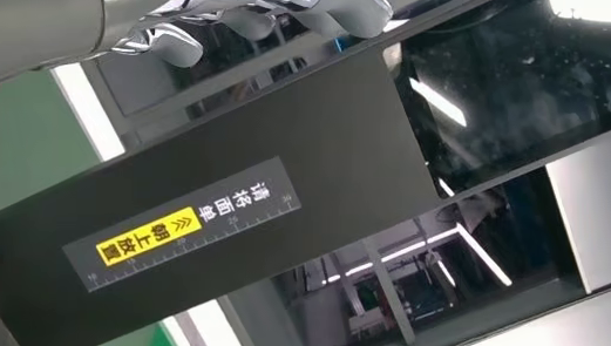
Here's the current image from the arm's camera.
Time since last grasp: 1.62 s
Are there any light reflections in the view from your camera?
Yes, bright white strips of light are reflected in the dark, glossy areas.

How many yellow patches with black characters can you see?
One

Depth of the yellow label at (x=146, y=235) from the viewer? A rough figure will do.
42 cm or so.

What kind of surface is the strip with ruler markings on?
A flat, dark grey panel

Depth reading at the surface at (x=110, y=198)? A rough figure will do.
Maybe 41 cm.

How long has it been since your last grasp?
1.62 s

Need depth of the surface at (x=463, y=9) from the camera. A rough figure will do.
It's 38 cm away.

